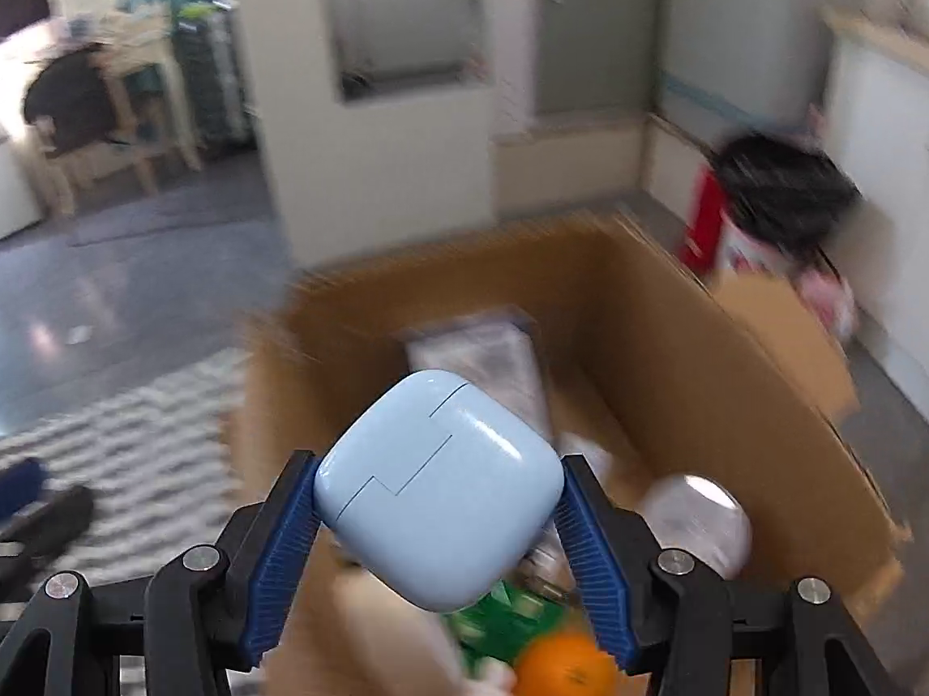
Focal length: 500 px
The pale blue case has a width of 1.8in.
